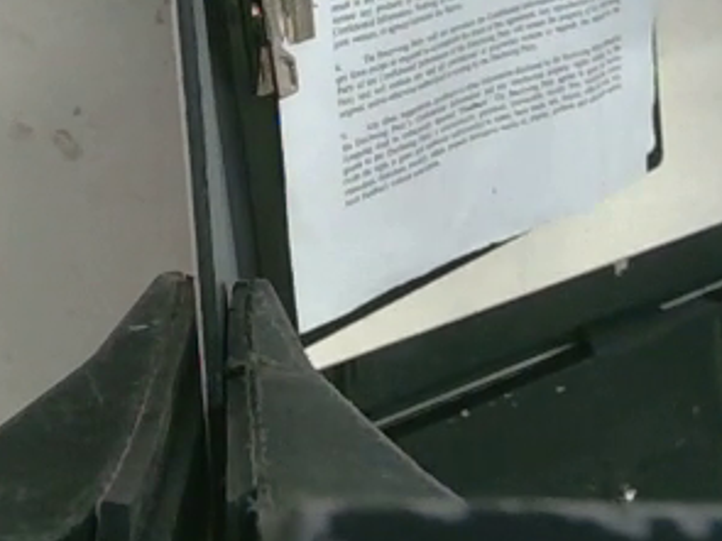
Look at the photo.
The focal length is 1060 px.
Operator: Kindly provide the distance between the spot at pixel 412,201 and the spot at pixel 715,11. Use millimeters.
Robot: 211 millimeters
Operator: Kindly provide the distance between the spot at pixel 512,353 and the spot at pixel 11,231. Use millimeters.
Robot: 240 millimeters
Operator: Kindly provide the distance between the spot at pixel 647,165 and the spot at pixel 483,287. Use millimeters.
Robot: 114 millimeters
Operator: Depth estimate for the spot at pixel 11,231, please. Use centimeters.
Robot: 34.1 centimeters
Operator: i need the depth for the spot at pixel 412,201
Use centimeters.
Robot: 42.9 centimeters
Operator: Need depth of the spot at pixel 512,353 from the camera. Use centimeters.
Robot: 48.9 centimeters
